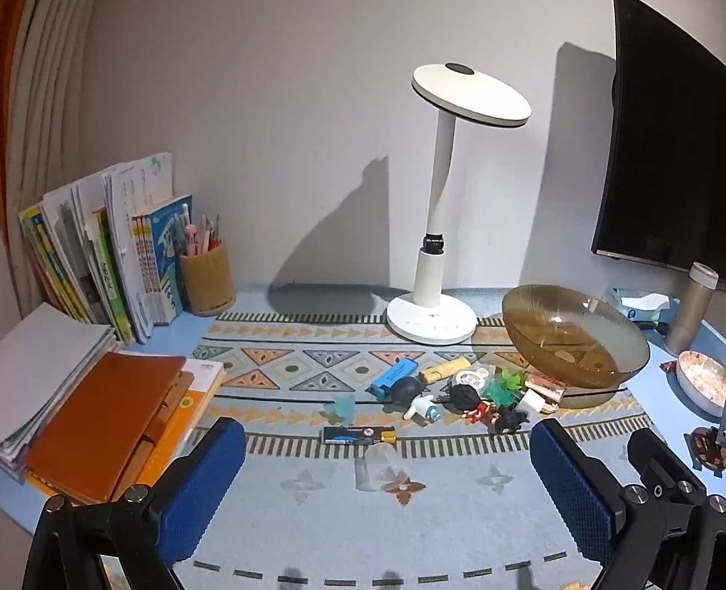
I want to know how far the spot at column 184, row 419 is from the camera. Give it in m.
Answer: 0.350 m.
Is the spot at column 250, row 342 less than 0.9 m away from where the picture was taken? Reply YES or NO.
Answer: YES.
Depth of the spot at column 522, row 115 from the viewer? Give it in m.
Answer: 0.340 m.
